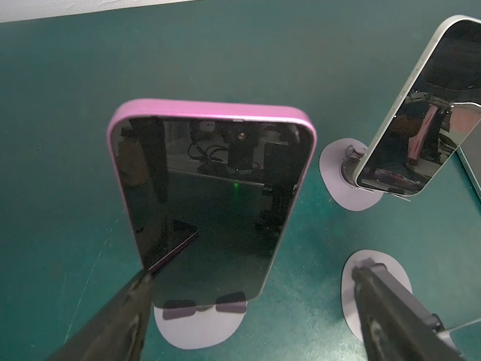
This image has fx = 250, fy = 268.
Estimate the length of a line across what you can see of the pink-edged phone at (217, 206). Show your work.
Physical size ≈ 6.9 cm
Edge pixels: (123, 201), (291, 210)
Apparent size = √((291 - 123)² + (210 - 201)²) = 168 px
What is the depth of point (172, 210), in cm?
10.2
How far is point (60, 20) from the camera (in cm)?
28.8
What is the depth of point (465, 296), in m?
0.273
